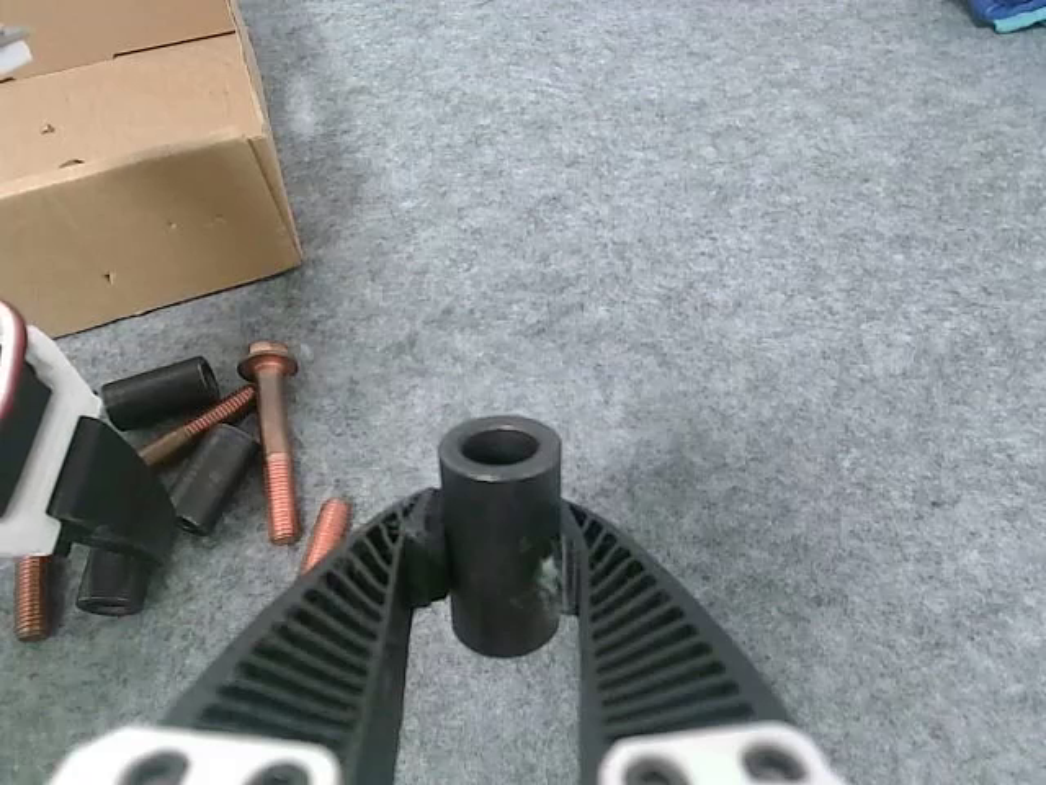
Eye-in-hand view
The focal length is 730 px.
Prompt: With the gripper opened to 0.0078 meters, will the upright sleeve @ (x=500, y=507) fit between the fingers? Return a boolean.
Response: false

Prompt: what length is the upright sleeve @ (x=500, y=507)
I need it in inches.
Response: 1.7

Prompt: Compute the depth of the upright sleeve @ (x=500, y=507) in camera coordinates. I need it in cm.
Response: 11.3

